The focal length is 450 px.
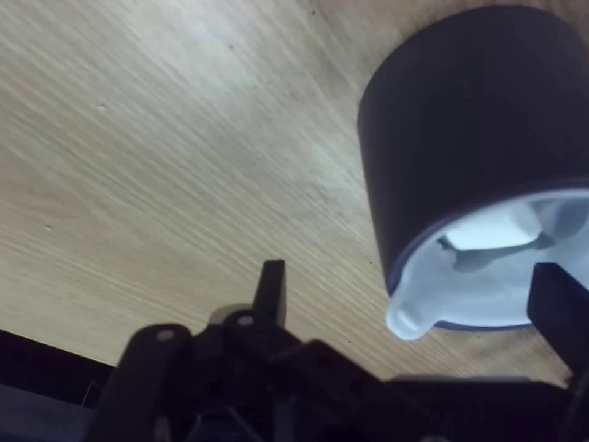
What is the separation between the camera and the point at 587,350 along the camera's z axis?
4.81 inches

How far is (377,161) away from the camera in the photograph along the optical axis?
0.16 meters

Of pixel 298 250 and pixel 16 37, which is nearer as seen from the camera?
pixel 16 37

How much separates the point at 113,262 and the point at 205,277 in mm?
57

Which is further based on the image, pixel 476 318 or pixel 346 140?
pixel 346 140

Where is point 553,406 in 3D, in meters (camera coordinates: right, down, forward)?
(0.051, 0.036, 0.085)

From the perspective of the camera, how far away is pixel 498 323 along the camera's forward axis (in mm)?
168

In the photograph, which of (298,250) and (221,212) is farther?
(298,250)

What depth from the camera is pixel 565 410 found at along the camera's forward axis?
80mm

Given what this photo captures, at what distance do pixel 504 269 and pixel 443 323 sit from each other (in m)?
0.03

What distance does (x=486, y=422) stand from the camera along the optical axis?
8.2 cm

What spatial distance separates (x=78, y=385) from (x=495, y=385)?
300.7 centimetres

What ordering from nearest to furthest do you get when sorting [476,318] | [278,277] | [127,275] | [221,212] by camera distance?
[278,277] → [476,318] → [221,212] → [127,275]

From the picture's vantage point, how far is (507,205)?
0.389ft

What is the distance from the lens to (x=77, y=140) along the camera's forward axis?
0.21 m

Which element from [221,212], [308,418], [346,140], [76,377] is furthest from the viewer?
[76,377]

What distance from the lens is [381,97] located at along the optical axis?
0.17 metres

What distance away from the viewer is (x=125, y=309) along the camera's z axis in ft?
1.11

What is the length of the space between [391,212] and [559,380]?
41.7 cm

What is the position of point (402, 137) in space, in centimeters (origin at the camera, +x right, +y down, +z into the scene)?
(3.6, -2.8, 14.8)

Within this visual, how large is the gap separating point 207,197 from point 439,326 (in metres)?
0.13

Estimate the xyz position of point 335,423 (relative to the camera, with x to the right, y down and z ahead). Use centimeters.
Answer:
(0.7, 3.6, 8.0)

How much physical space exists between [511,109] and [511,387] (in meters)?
0.08
